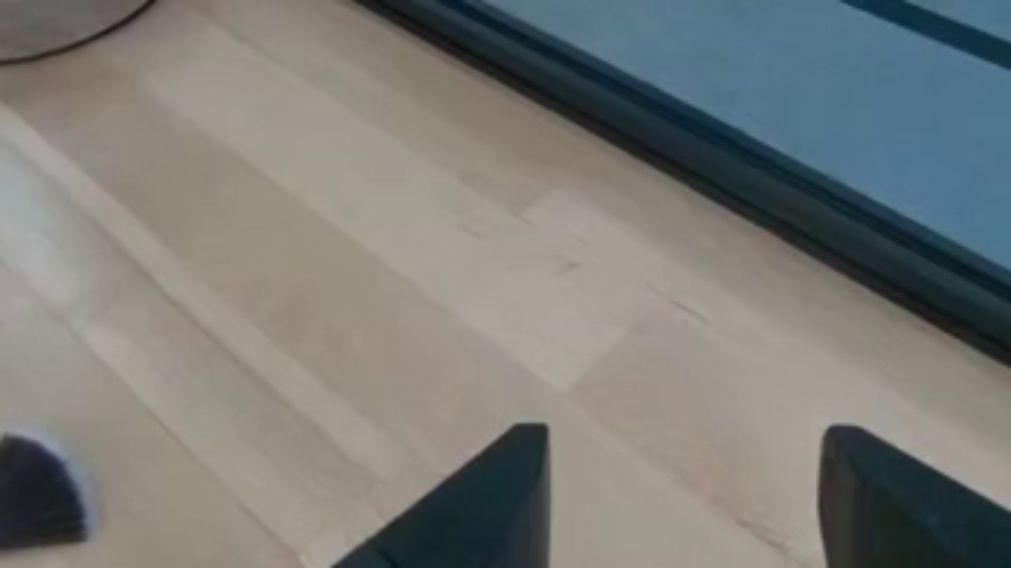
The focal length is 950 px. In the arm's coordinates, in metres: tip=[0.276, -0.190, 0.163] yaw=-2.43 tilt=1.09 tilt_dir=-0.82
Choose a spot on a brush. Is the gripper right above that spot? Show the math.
Brush: at (27, 505)
Where the gripper would land: below the image
Offset right in the image ≈ -0.200 m
Offset up in the image ≈ 0.097 m
Image right, in the arm's axes = (cos(yaw), sin(yaw)) = (cos(-2.43), sin(-2.43)) = (-0.757, -0.653)
Image up, in the arm's axes = (-sin(yaw), cos(yaw)) = (0.653, -0.757)
Move = offset right · image right + offset up · image up = -0.200 · (-0.757, -0.653) + 0.097 · (0.653, -0.757) = (0.215, 0.057) m
New position = tip + move = (0.276, -0.190) + (0.215, 0.057) = (0.491, -0.133) m
Distance to move = √(0.215² + 0.057²) = 0.222 m
Lined up (within 0.02 m)? 0.222 ≥ 0.02, so no
